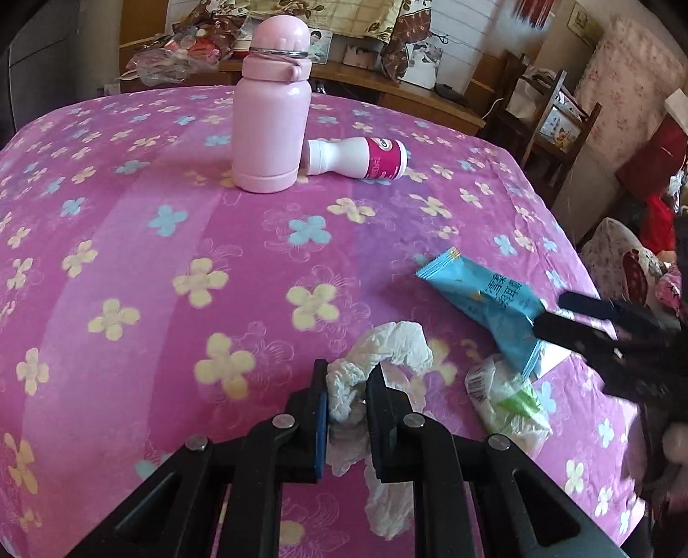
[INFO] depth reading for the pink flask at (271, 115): 19cm
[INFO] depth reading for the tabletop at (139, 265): 17cm
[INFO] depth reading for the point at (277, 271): 20cm
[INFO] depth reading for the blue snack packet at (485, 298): 19cm
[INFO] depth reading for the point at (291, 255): 21cm
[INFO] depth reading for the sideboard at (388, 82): 110cm
